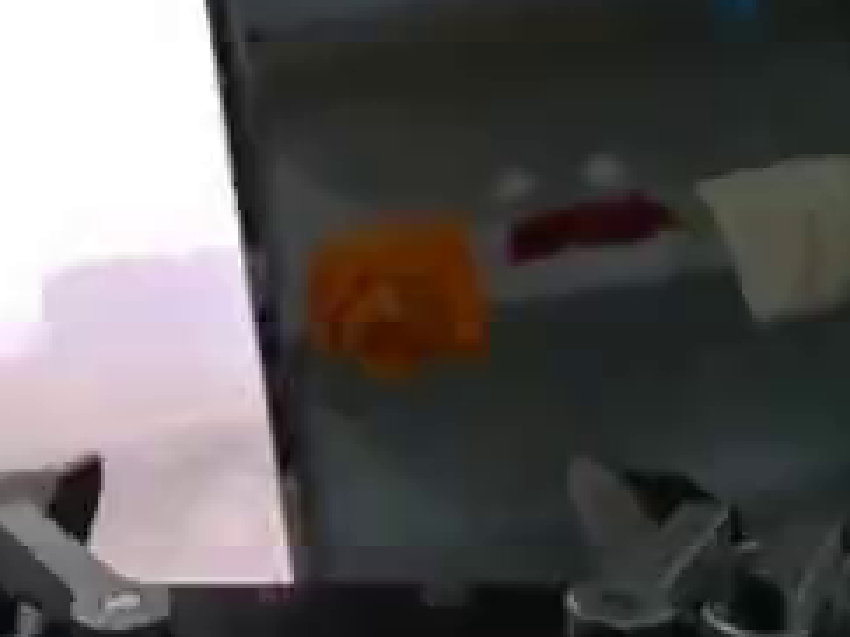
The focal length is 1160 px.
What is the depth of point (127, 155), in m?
1.788
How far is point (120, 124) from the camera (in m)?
1.792
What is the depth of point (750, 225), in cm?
120.5
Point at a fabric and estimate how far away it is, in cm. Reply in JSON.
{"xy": [813, 229], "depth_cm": 120.4}
